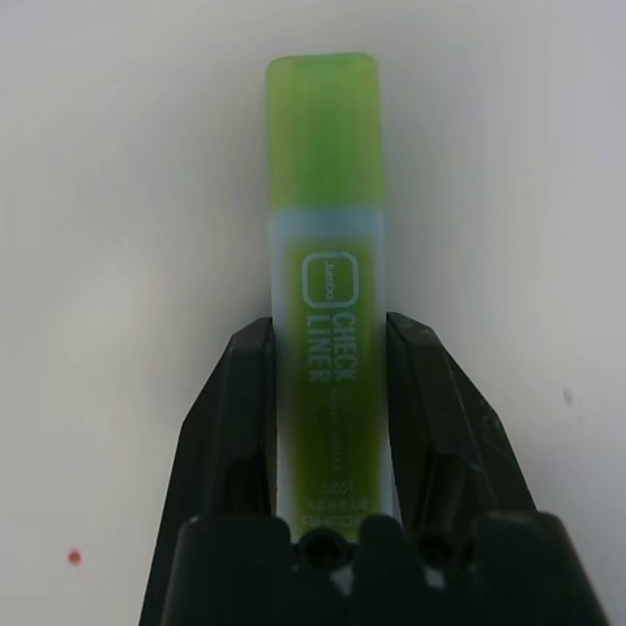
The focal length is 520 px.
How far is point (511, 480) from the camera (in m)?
0.07
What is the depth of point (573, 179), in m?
0.13
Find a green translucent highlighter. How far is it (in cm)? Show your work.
Location: (322, 98)
Edges: (273, 298), (383, 295)
Size in pixels = sqrt((383 - 273)**2 + (298 - 295)**2) = 110 px
Actual size ~ 2.3 cm
Depth = focal length * actual size / size in pixels = 520 * 2.3 / 110 = 10.9 cm
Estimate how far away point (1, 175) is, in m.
0.16
